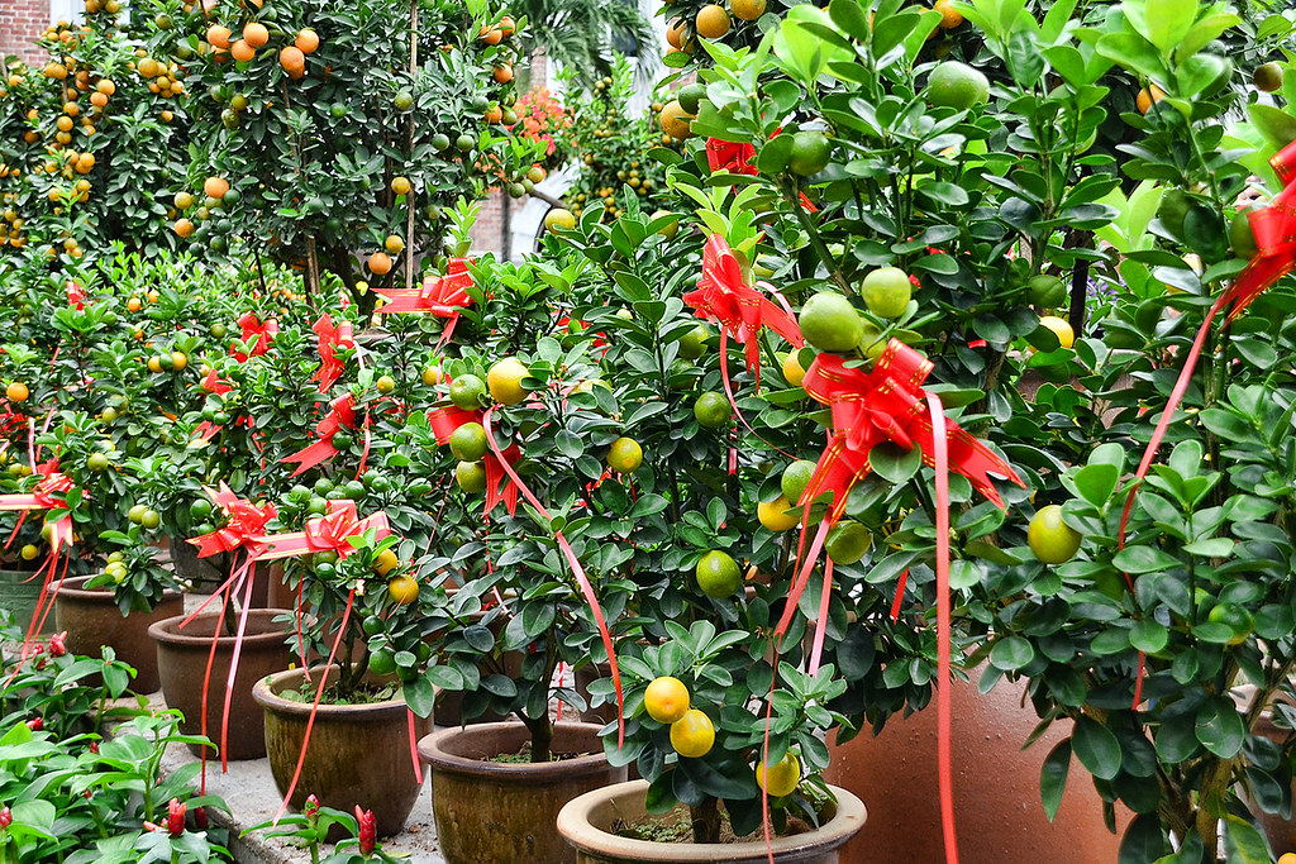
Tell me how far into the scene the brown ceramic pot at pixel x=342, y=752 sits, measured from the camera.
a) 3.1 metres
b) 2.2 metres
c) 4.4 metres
b)
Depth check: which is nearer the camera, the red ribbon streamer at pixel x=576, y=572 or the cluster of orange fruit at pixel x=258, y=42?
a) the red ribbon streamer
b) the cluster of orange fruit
a)
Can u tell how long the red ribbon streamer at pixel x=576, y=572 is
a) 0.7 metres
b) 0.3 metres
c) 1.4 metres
b)
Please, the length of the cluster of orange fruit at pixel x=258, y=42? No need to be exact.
0.2 metres.
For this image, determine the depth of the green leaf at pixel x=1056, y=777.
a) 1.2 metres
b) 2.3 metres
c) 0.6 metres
a)
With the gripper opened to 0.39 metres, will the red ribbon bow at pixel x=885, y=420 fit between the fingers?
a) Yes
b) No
a)
